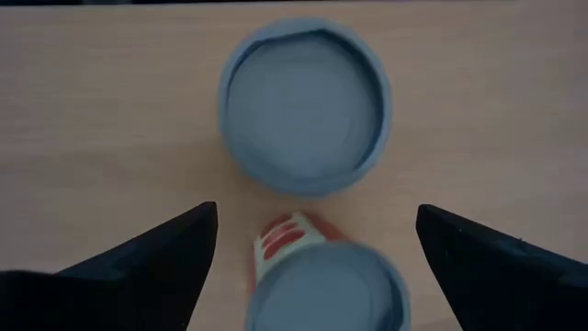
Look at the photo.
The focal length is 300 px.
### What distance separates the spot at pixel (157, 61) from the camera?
About 154 millimeters.

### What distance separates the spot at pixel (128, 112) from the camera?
About 153 millimeters.

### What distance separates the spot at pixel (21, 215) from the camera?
About 148 millimeters.

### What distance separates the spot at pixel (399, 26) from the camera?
About 175 millimeters.

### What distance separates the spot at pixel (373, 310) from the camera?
About 124 millimeters.

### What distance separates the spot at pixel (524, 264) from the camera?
About 64 millimeters.

